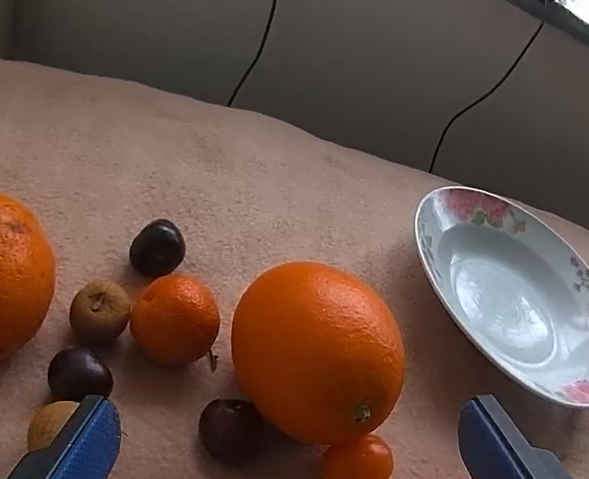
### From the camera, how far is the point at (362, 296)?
The camera is 17.2 cm from the point at (362, 296).

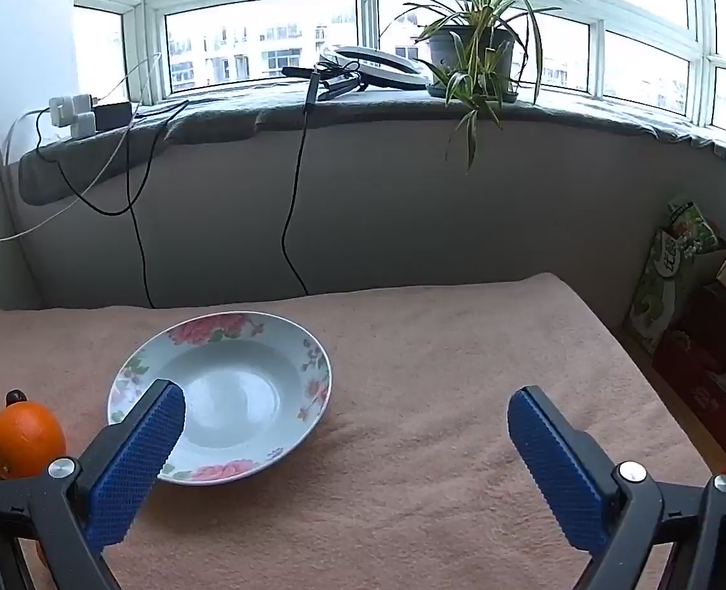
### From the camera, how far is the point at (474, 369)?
The camera is 33.0 cm from the point at (474, 369).

